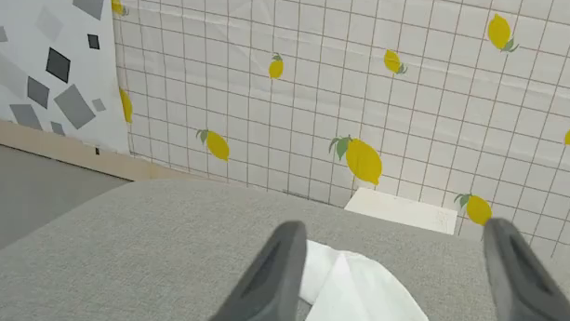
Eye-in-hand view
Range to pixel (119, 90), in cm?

around 115.0 centimetres

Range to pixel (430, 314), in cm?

around 29.7 centimetres

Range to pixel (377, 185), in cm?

around 97.0 centimetres

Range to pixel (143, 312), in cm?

around 30.9 centimetres

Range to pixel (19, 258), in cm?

around 37.4 centimetres

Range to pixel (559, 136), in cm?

around 77.8 centimetres

